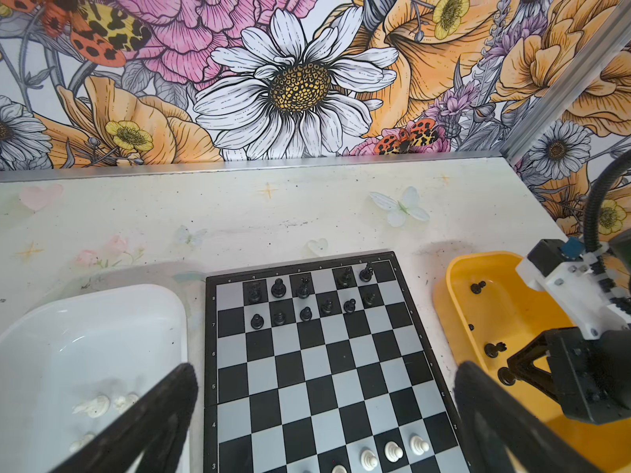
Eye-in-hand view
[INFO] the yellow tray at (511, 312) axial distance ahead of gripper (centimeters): 25.5
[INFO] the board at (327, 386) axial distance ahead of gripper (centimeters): 13.9
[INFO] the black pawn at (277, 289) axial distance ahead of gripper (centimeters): 22.5
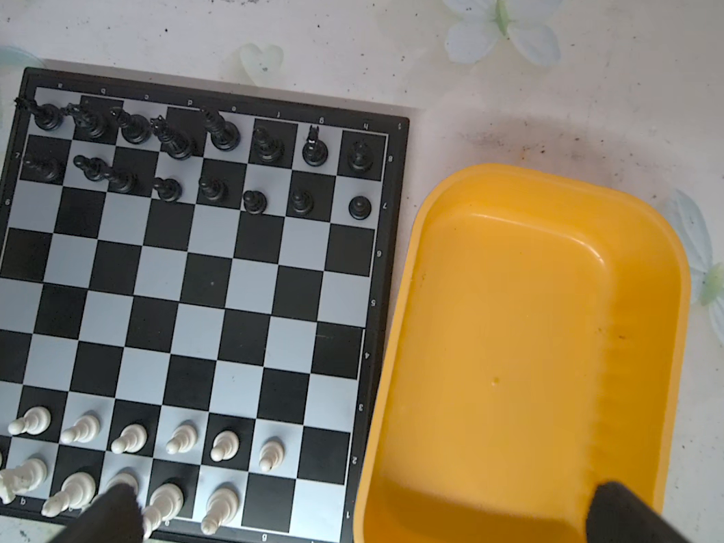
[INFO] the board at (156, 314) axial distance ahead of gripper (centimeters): 20.0
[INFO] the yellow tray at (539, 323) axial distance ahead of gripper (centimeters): 20.5
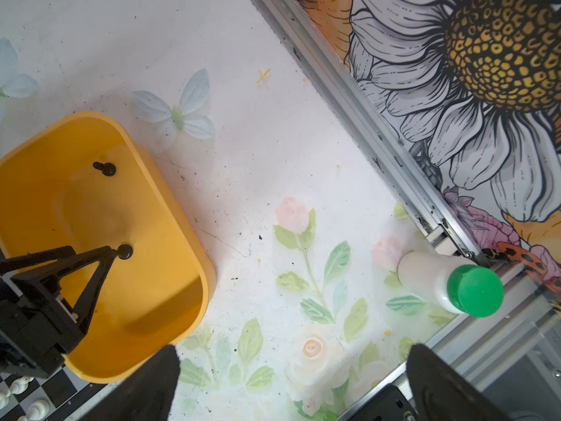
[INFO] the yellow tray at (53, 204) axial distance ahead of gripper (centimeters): 22.0
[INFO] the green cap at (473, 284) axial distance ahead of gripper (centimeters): 9.2
